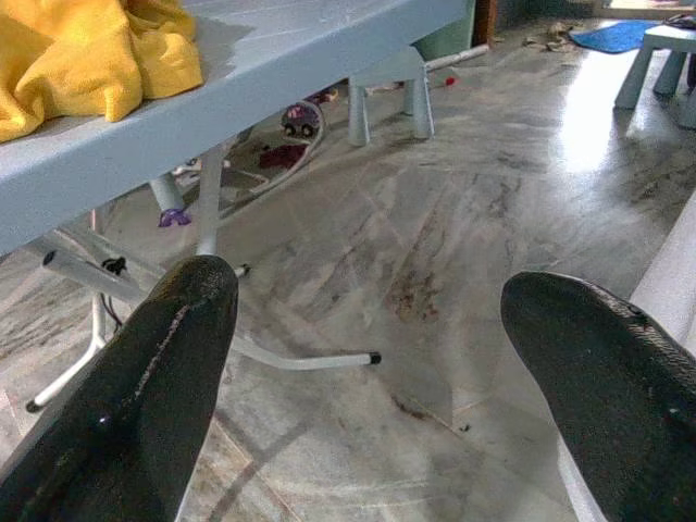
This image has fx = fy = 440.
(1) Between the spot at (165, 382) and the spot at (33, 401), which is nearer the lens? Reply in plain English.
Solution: Looking at the spot at (33, 401) and the spot at (165, 382), the camera sits closer to the spot at (165, 382).
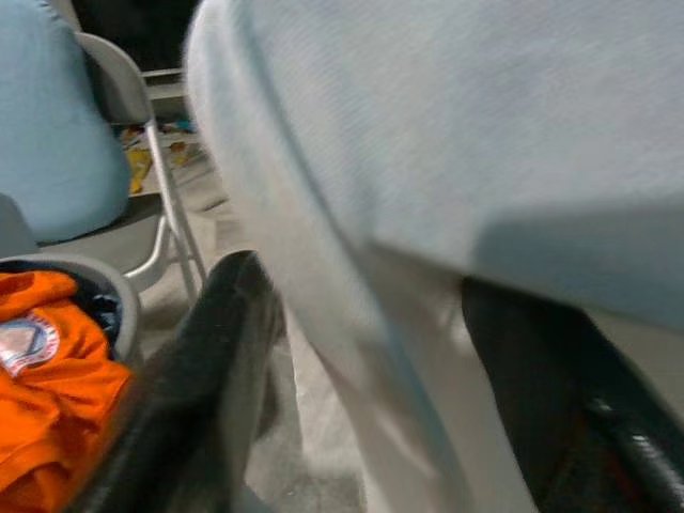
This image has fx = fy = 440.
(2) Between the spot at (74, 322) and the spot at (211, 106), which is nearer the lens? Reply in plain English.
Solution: Looking at the spot at (211, 106) and the spot at (74, 322), the camera sits closer to the spot at (211, 106).
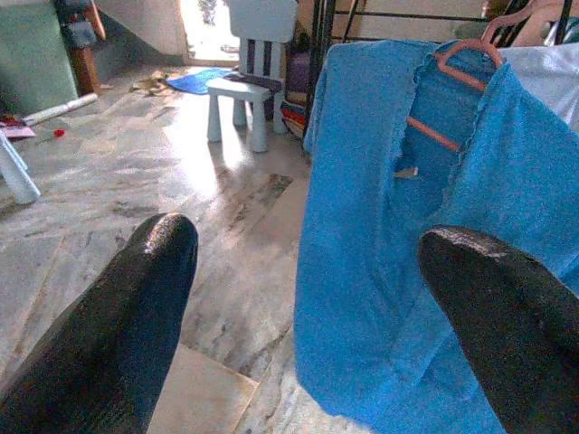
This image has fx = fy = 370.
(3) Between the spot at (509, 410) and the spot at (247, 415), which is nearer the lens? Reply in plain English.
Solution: Looking at the spot at (247, 415) and the spot at (509, 410), the camera sits closer to the spot at (509, 410).
